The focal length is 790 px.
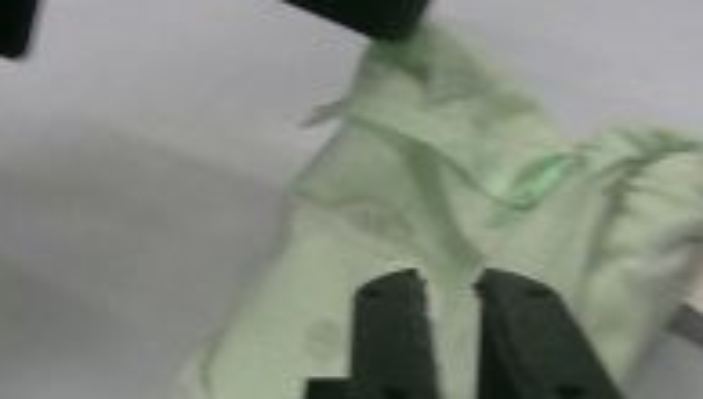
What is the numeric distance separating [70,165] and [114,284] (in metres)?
0.053

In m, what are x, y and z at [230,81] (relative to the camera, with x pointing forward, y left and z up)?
(0.257, 0.038, 0.037)

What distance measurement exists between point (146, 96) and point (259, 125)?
0.044 m

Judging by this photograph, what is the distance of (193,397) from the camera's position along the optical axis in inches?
6.09

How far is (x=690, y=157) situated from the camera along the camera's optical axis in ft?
0.531

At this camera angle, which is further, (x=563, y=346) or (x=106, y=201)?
(x=106, y=201)

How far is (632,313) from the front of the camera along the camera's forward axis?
146 millimetres

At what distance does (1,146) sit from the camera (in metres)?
0.257

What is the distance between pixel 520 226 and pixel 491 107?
2.9 centimetres

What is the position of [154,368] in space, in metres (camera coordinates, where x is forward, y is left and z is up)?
(0.189, 0.047, -0.041)

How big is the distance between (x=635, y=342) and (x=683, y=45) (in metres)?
0.117

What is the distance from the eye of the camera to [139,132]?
249mm

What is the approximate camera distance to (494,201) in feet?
0.548

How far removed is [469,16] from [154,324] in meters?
0.138

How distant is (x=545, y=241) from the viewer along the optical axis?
0.152 meters

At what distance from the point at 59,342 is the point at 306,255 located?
7.7 centimetres

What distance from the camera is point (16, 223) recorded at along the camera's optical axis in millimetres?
231

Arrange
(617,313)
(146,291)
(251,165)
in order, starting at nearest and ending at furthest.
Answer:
(617,313), (146,291), (251,165)

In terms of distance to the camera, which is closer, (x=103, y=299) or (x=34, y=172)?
(x=103, y=299)

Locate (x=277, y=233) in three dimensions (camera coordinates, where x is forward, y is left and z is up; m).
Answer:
(0.209, 0.019, -0.009)

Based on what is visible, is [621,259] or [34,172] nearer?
[621,259]

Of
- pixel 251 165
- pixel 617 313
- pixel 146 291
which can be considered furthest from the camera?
pixel 251 165

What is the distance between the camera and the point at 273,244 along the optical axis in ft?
0.676
